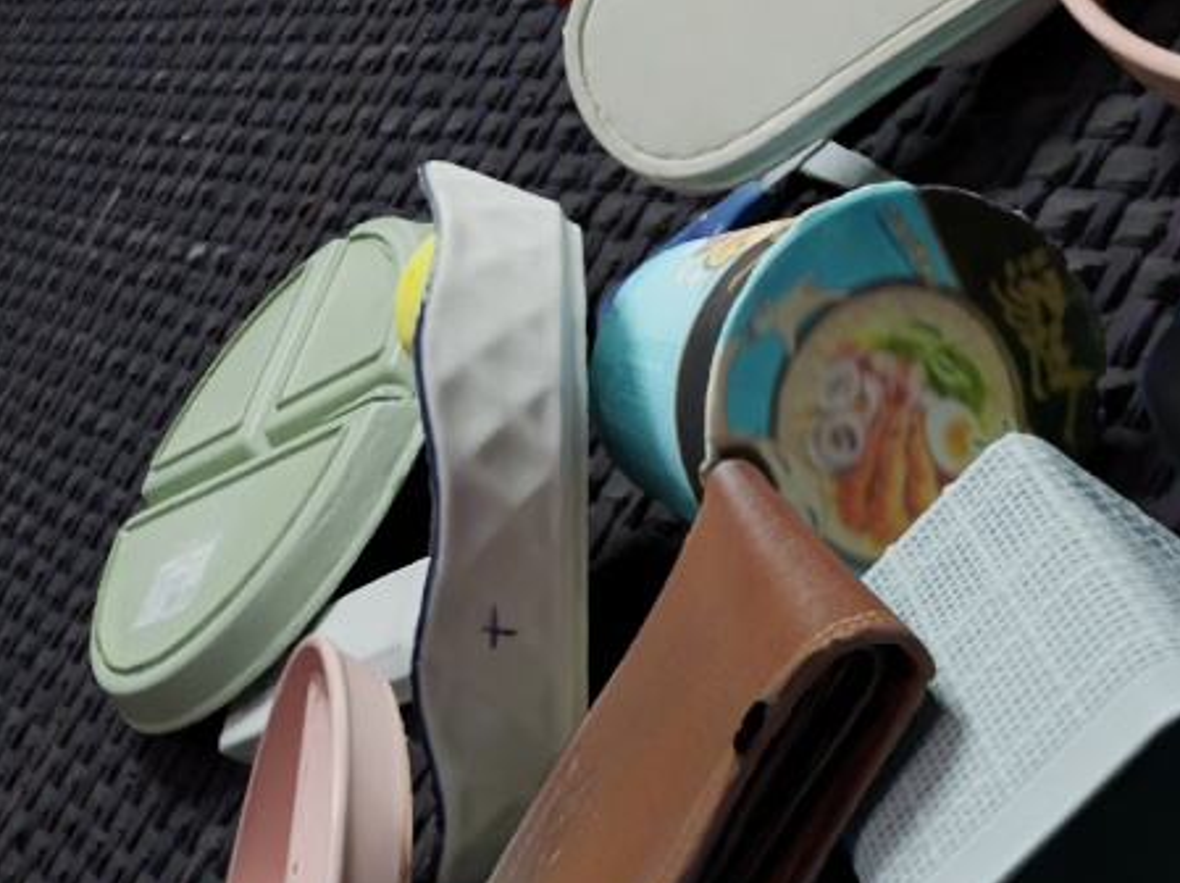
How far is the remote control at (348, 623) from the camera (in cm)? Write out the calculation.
Opposite edges: (219, 752), (428, 560)
Real size parallel to the image plane ≈ 9.9 cm
Size in the image = √((428 - 219)² + (752 - 560)²) = 284 px
Focal length ≈ 2410 px
Depth = focal length · real size / size in the image = 2410 · 9.9 / 284 = 84.0 cm
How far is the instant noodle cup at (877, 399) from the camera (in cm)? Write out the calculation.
Opposite edges: (588, 373), (1102, 373)
Real size parallel to the image plane ≈ 13.4 cm
Size in the image = 1102 - 588 = 514 px
Depth = focal length · real size / size in the image = 2410 · 13.4 / 514 = 62.8 cm
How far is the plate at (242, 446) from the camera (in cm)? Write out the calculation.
Opposite edges: (431, 224), (121, 719)
Real size parallel to the image plane ≈ 22.6 cm
Size in the image = √((431 - 121)² + (719 - 224)²) = 584 px
Depth = focal length · real size / size in the image = 2410 · 22.6 / 584 = 93.3 cm
